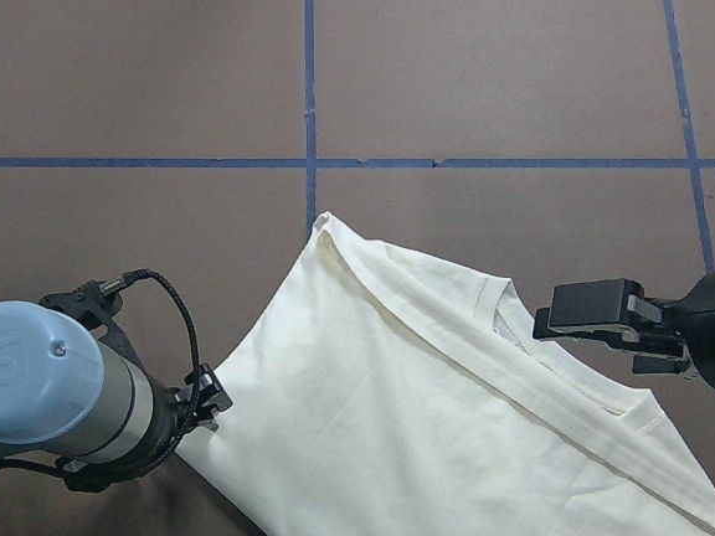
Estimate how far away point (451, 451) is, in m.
0.788
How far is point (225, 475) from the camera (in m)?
0.763
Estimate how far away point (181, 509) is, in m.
0.775
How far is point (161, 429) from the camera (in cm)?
62.2
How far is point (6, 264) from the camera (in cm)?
85.6
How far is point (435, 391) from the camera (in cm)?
80.9
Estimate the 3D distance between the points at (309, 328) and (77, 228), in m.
0.260
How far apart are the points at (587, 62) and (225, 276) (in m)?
0.454
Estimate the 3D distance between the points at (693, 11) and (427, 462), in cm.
59.3
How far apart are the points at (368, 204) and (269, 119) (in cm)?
14.0
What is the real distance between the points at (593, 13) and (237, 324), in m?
0.529
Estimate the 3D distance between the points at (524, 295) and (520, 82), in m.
0.244
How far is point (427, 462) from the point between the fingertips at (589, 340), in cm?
23.1
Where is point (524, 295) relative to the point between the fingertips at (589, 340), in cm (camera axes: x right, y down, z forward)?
0.8, -2.4, 23.7
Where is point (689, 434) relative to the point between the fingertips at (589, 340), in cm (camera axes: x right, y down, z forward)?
14.9, 10.3, 18.9
